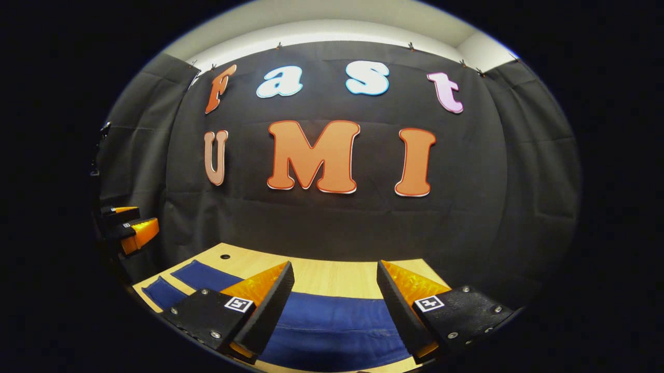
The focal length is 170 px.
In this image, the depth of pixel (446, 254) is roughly 66.3 centimeters.
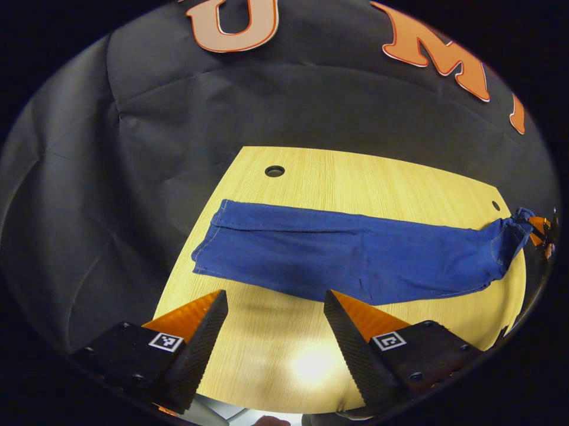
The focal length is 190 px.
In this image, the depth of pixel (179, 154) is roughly 54.6 centimeters.
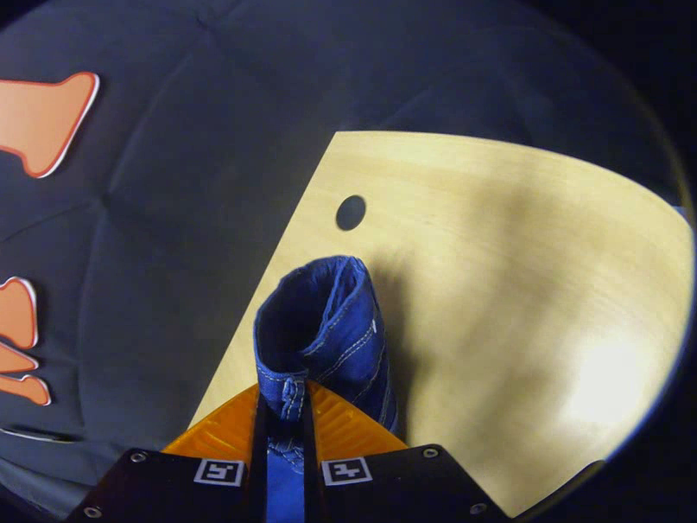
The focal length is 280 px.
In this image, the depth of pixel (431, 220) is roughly 20.7 centimeters.
